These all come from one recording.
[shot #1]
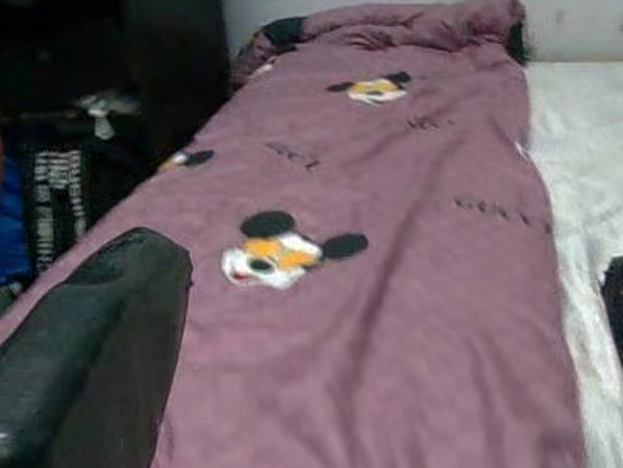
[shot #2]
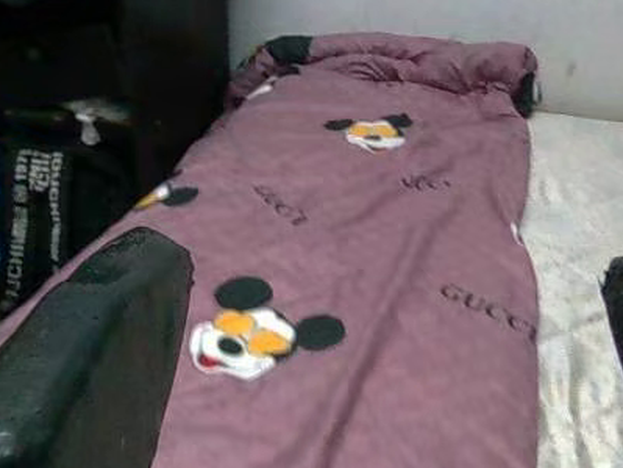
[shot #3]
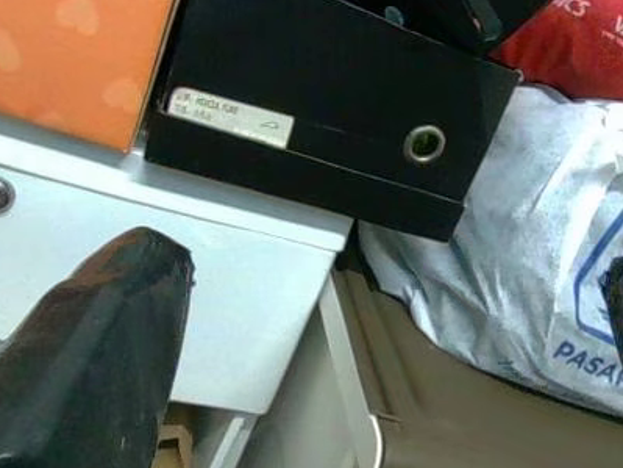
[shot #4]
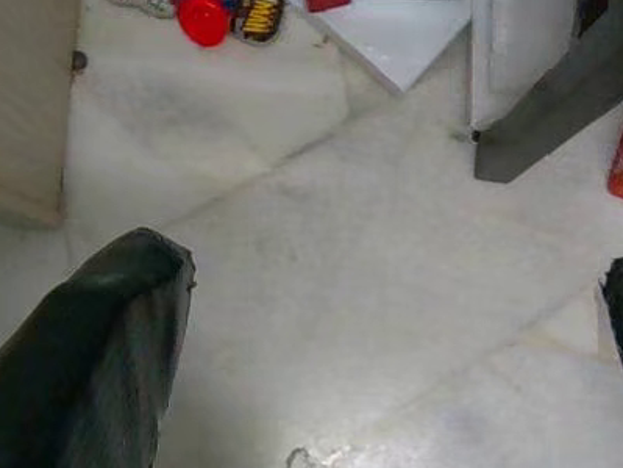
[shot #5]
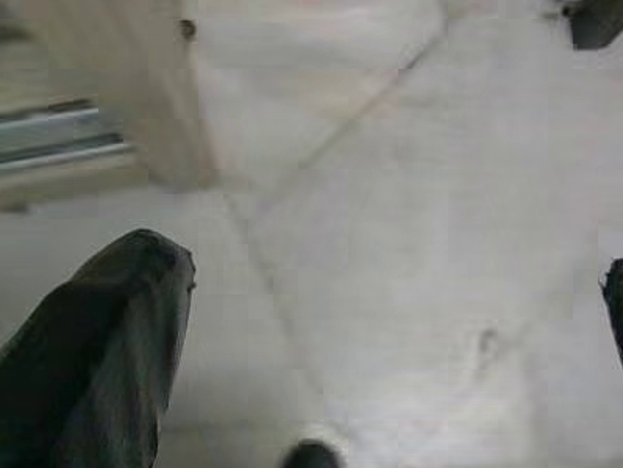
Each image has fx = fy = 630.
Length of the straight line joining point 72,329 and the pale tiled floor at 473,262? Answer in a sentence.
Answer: The real-world distance between point 72,329 and the pale tiled floor at 473,262 is approximately 64.3 centimetres.
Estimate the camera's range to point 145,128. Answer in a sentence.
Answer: Relative to the camera, point 145,128 sits at a depth of 48.5 centimetres.
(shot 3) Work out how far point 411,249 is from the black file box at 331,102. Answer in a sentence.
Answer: The segment joining point 411,249 and the black file box at 331,102 has a length of 16.8 centimetres.
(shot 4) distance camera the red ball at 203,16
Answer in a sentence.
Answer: From the lens, the red ball at 203,16 is about 66.7 centimetres away.
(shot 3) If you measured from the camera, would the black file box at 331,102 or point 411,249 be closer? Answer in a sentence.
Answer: Comparing the black file box at 331,102 with point 411,249, the nearer to the camera is the black file box at 331,102.
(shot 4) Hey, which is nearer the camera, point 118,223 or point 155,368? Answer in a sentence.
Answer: Of point 118,223 and point 155,368, the shallower in depth is point 155,368.
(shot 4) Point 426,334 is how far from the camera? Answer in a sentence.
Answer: Point 426,334 is at a depth of 67.0 centimetres.
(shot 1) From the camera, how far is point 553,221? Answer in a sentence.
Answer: Point 553,221 is at a depth of 66.4 centimetres.
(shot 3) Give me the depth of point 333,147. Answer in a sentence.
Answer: The distance between the lens and point 333,147 is 39.0 centimetres.
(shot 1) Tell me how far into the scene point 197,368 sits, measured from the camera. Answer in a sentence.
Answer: The scene depth at point 197,368 is 48.2 centimetres.
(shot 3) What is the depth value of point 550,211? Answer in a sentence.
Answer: Along the camera's viewing axis, point 550,211 is 43.3 centimetres out.
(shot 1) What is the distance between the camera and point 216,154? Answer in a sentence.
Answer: The scene depth at point 216,154 is 86.0 centimetres.
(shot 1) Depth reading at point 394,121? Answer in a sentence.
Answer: The camera is separated from point 394,121 by 89.5 centimetres.
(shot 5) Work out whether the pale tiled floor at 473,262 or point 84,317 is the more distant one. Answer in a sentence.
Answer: Of the pale tiled floor at 473,262 and point 84,317, the one farther from the camera is the pale tiled floor at 473,262.
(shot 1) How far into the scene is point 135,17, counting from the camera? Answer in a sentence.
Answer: The scene depth at point 135,17 is 105.7 centimetres.
